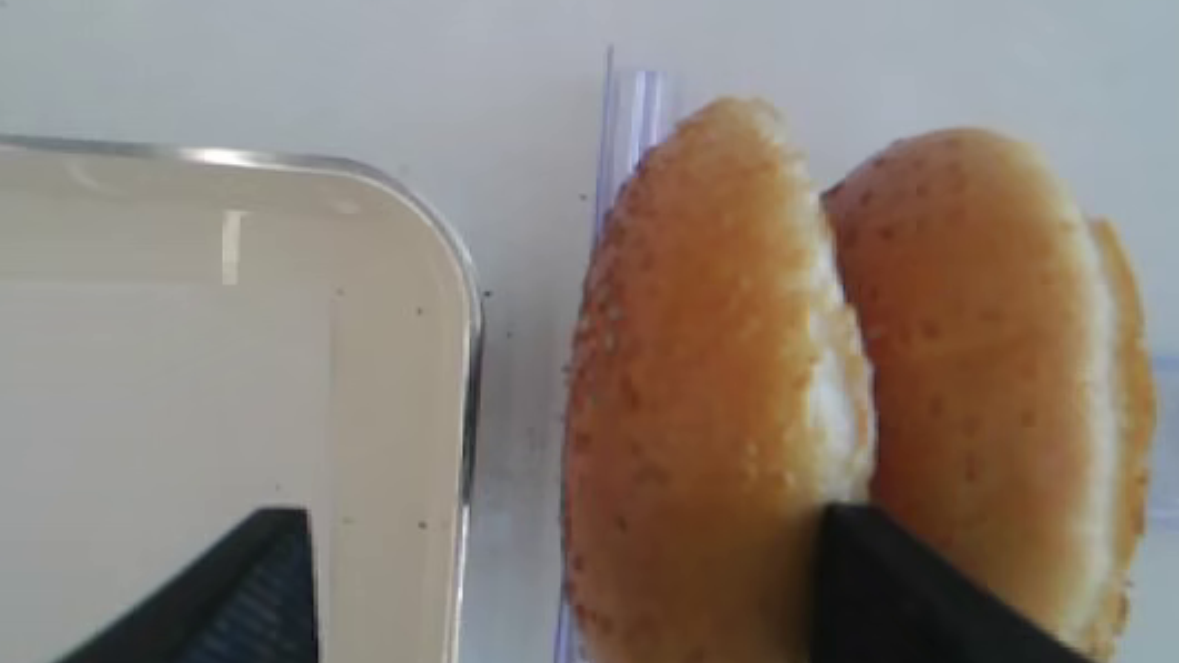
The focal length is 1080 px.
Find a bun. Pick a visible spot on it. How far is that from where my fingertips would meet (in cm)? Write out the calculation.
Where the fingertips would meet: pixel (563, 580), depth ~ 12.2 cm
Bun: pixel (721, 381), depth ~ 11.5 cm
Forward = object depth - fingertip depth = 11.5 - 12.2 = -0.7 cm
Right of the fingertips ~ 1.7 cm
Down from the fingertips ~ -2.3 cm
Straight-line distance = sqrt(forward**2 + right**2 + down**2) = sqrt((-0.7)**2 + 1.7**2 + (-2.3)**2) = 2.9 cm
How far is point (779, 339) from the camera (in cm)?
11.4
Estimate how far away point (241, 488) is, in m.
0.224
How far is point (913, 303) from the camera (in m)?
0.131
